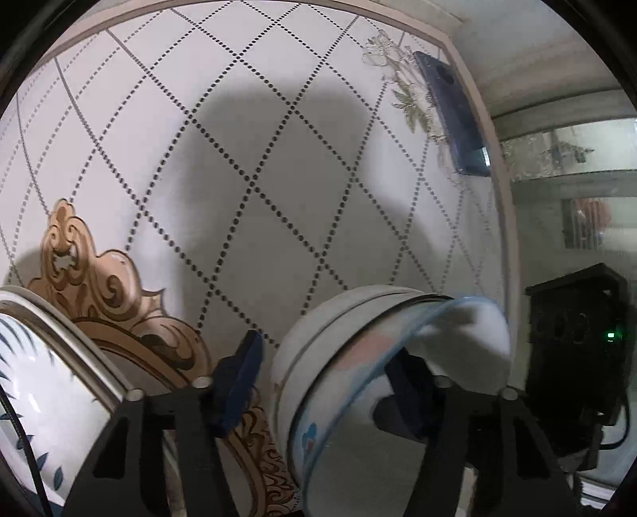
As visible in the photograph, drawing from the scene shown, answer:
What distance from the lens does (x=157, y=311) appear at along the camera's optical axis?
11.5cm

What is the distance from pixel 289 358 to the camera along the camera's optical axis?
3.63 inches

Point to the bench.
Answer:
(247,167)

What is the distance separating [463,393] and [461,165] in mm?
219

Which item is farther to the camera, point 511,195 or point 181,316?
point 511,195

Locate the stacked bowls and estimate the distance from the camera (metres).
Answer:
(358, 358), 0.067 metres

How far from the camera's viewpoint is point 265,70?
0.127 m

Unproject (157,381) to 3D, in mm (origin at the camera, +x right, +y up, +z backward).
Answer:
(-99, -69, -114)

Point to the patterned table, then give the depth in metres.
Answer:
(279, 179), 0.138 metres

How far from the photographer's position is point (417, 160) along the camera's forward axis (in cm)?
17.8

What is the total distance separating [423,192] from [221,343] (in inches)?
7.26

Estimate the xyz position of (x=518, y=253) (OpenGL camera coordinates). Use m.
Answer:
(0.281, 0.024, -0.260)

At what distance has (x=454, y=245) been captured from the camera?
7.81 inches

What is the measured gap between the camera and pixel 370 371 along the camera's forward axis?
0.204 feet

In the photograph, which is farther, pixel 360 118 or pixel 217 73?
pixel 360 118

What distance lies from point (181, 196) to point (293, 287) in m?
0.085

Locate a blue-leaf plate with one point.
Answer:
(44, 394)

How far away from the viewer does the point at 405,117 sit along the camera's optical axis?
17.3 cm

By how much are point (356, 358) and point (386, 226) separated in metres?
0.120

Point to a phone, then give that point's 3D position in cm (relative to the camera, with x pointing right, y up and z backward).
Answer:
(454, 115), at (14.6, 16.7, -19.6)

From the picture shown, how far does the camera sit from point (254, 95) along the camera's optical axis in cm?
12.7

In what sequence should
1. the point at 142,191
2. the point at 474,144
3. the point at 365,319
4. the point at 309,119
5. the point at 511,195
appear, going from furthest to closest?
the point at 511,195, the point at 474,144, the point at 309,119, the point at 142,191, the point at 365,319
